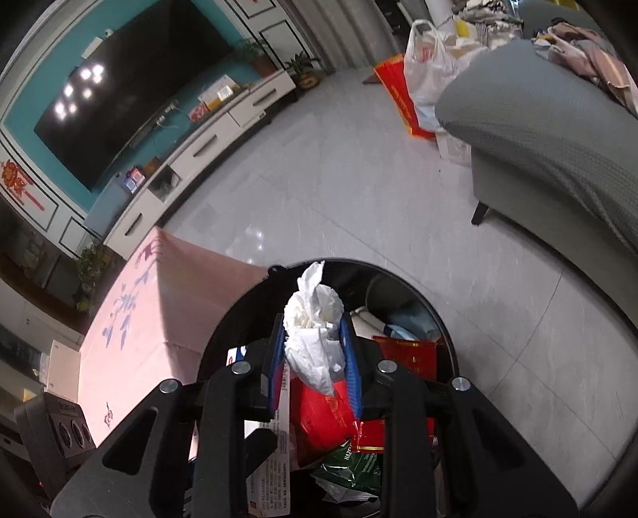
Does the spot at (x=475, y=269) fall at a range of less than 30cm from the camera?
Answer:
nope
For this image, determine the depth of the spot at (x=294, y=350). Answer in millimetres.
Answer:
102mm
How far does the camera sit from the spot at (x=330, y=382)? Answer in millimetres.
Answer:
100mm
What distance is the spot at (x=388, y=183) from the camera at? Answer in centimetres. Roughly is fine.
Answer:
81cm
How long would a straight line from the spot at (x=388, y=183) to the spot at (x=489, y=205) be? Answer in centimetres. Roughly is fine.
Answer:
40cm
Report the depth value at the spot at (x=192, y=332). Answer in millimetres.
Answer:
326mm
